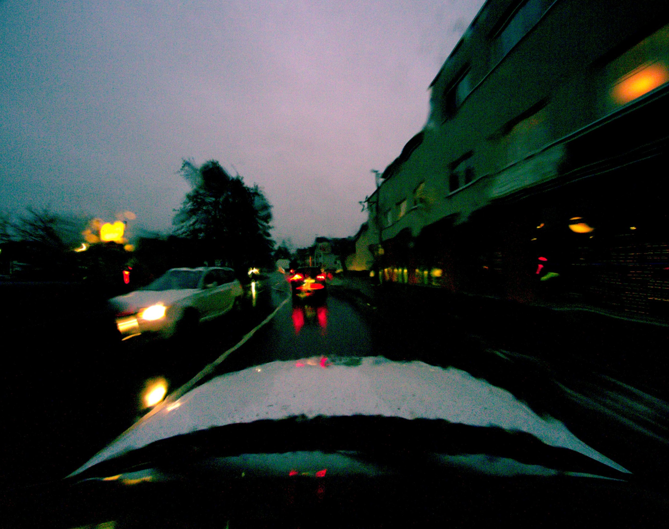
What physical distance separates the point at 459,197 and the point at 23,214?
26055mm

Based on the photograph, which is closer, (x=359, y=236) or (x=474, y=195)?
(x=474, y=195)

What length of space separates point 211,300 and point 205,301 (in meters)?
0.28

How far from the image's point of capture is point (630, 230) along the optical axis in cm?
535

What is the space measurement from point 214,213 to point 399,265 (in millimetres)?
28589

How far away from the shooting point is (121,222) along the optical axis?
2216 centimetres

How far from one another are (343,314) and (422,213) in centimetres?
896

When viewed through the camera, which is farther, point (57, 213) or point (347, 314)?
point (57, 213)

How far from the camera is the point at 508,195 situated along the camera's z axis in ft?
26.4

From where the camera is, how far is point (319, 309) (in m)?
12.6

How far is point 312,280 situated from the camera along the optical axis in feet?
41.8

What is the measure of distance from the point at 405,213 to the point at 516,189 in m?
9.55

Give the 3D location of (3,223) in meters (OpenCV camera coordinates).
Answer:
(-21.02, -2.42, 15.66)

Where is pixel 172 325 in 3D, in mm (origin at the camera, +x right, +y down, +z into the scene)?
(-3217, 1187, 4826)

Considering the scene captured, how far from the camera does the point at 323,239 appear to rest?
170 ft

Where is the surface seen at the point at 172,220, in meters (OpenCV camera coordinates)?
(-22.00, -5.46, 33.03)

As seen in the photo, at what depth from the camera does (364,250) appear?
35.2 meters

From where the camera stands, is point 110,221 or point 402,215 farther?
point 110,221

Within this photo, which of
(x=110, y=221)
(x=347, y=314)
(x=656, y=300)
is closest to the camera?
(x=656, y=300)

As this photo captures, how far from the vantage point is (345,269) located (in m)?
46.4

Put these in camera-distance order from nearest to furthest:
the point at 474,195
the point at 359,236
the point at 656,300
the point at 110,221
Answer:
the point at 656,300
the point at 474,195
the point at 110,221
the point at 359,236

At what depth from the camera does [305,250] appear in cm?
1266

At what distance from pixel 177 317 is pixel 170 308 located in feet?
0.72
